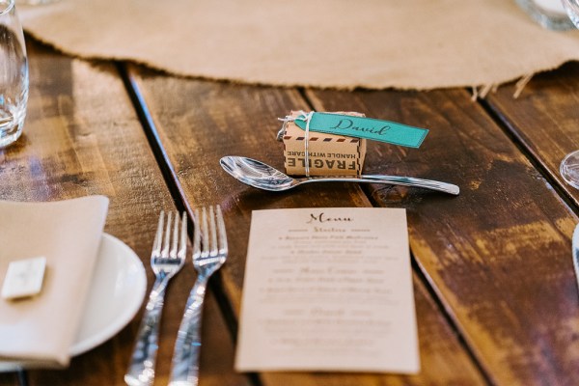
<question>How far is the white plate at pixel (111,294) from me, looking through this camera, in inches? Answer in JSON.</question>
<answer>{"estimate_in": 26.6}</answer>
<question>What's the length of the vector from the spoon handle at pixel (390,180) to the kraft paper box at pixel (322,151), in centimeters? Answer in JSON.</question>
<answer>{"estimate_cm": 5.4}</answer>
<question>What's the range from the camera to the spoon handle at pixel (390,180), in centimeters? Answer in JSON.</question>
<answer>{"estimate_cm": 77.2}</answer>
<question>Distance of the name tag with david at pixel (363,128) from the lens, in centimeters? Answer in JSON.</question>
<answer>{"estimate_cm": 76.8}</answer>
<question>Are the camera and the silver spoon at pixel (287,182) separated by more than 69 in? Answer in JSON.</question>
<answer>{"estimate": false}</answer>
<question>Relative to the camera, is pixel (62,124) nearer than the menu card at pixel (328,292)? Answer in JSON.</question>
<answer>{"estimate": false}</answer>
